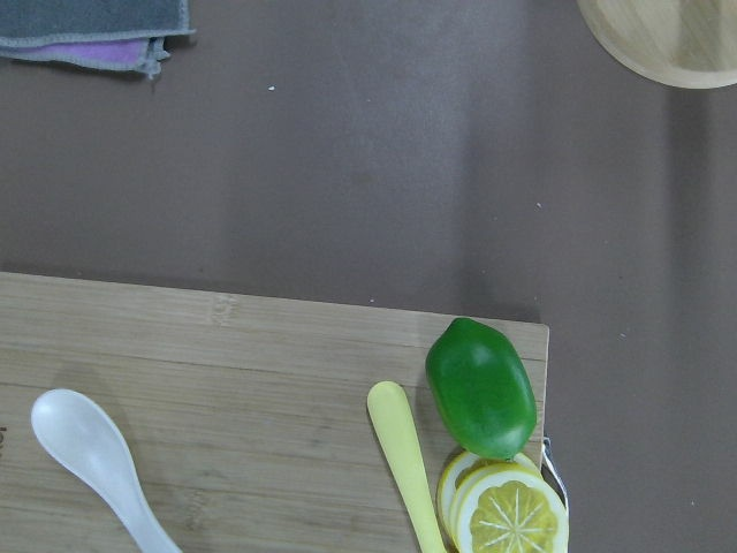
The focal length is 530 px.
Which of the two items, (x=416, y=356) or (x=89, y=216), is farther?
(x=89, y=216)

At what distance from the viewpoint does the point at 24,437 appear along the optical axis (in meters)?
0.30

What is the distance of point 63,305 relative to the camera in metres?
0.31

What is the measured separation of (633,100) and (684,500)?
0.790 ft

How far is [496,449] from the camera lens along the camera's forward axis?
0.841 ft

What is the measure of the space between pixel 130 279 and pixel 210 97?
0.410 ft

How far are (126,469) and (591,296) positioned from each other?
0.28 m

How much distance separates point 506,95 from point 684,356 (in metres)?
0.19

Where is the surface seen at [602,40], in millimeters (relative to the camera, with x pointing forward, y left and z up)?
(335, -147, 147)

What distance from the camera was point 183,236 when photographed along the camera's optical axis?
32.9cm

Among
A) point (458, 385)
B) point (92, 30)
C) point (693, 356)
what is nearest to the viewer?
point (458, 385)

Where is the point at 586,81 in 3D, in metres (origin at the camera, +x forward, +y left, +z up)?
(0.336, -0.137, 0.122)

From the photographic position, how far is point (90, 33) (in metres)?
0.34

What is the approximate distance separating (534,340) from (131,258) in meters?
0.25

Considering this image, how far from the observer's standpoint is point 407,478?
0.938ft

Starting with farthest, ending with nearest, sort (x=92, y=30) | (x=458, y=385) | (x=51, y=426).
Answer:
(x=92, y=30)
(x=51, y=426)
(x=458, y=385)

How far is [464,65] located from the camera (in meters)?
0.34

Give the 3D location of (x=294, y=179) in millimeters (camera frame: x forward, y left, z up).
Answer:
(332, 47, 60)

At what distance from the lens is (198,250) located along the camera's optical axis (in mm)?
327

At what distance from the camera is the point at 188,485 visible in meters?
0.30

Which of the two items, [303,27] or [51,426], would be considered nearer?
[51,426]

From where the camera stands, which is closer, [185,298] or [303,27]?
[185,298]

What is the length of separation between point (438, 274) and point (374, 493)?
0.13 meters
